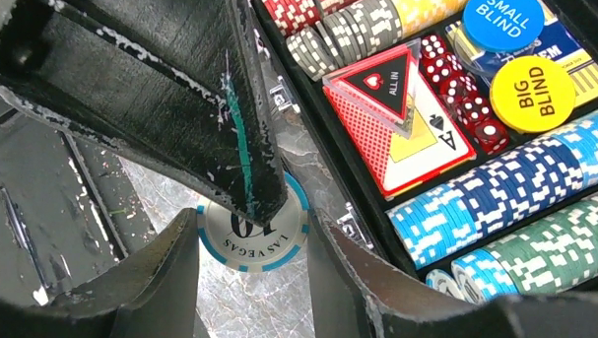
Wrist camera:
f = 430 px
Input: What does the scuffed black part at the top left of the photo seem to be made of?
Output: It seems to be made of hard plastic or painted metal.
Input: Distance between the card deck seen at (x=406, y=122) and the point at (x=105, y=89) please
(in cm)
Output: Approximately 22.1 cm
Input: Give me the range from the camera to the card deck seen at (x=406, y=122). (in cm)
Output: Approximately 28.6 cm
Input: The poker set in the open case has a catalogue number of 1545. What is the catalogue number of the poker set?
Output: 1545
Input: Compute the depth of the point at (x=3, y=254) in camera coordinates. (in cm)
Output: Approximately 31.6 cm
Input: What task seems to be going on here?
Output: A gripper seems to be picking up or placing a poker chip next to a poker set.
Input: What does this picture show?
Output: A gripper is at a Las Vegas poker chip beside an open black case holding rows of chips, playing cards, red dice and blind buttons.
